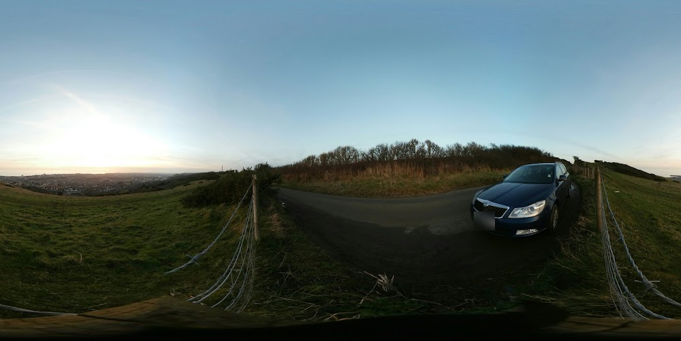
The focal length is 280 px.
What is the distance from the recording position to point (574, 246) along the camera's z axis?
17.4 ft

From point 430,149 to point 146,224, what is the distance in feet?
47.6

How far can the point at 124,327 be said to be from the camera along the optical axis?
858mm

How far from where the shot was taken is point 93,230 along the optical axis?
250 inches

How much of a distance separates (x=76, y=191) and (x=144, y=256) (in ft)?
9.42

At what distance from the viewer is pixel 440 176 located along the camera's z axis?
1363 cm

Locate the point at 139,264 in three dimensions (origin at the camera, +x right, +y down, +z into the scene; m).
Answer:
(-3.82, 1.78, 5.30)

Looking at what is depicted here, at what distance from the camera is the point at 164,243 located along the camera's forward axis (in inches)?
256

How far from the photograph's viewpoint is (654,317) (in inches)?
102

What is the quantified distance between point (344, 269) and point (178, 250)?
13.0 feet

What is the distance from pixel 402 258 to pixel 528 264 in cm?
211

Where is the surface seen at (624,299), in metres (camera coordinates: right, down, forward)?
(3.26, 1.48, 3.21)

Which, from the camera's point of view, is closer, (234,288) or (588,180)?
(234,288)

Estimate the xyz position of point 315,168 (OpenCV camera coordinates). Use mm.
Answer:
(-1799, -123, 20234)

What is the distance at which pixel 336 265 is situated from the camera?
5.02 meters

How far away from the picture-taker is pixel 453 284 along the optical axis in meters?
4.17

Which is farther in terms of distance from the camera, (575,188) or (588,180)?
(588,180)

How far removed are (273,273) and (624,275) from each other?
17.8 feet

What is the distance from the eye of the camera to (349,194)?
12.7 meters

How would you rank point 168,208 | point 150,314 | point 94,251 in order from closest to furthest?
point 150,314 → point 94,251 → point 168,208

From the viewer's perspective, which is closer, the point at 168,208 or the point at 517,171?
the point at 517,171

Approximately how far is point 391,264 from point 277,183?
22.4 ft

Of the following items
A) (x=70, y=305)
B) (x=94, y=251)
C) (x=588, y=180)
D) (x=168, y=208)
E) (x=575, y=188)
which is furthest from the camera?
(x=588, y=180)
